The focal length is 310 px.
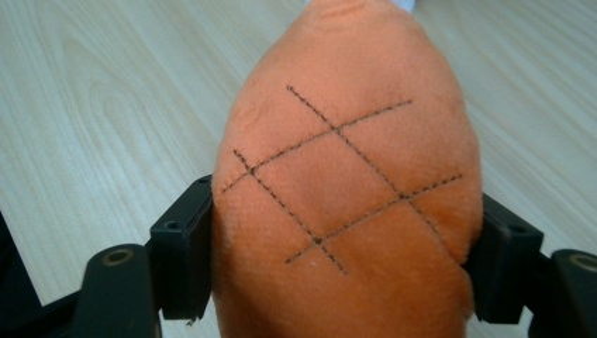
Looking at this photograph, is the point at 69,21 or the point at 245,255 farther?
the point at 69,21

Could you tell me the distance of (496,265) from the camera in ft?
0.214

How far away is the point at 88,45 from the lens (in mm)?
183

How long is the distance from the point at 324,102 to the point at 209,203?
0.039 meters

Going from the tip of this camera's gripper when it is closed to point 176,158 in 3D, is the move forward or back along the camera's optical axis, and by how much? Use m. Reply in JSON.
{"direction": "forward", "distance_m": 0.047}

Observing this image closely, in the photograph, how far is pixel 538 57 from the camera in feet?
0.544

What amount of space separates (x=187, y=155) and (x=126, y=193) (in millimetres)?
36

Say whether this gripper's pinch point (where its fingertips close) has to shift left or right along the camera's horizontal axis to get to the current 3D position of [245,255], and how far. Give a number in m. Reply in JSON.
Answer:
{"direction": "left", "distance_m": 0.020}

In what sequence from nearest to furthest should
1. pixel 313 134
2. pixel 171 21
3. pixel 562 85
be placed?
pixel 313 134 < pixel 562 85 < pixel 171 21

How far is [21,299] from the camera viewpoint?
0.142 m

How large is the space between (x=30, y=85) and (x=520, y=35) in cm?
28.2

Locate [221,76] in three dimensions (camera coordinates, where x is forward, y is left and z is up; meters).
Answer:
(0.172, 0.042, 0.052)

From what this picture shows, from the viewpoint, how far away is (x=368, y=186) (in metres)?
0.058

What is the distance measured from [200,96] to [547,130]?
182 millimetres

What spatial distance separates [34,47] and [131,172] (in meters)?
0.109

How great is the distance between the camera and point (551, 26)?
17.1 centimetres

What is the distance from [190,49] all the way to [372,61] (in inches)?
5.77

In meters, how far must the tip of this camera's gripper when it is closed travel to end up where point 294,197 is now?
0.052

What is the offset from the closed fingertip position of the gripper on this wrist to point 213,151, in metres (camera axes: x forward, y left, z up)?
(0.047, 0.053, 0.018)

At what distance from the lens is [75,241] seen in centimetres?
14.9

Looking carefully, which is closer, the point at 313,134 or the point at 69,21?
the point at 313,134

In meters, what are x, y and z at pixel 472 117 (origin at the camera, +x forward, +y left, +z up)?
(0.157, -0.091, 0.027)

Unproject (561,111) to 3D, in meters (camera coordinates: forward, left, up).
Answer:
(0.156, -0.136, 0.030)

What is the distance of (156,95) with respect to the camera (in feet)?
0.559

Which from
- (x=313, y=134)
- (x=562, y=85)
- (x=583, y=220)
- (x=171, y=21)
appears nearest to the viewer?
(x=313, y=134)

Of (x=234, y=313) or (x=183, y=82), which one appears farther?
(x=183, y=82)

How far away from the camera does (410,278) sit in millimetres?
60
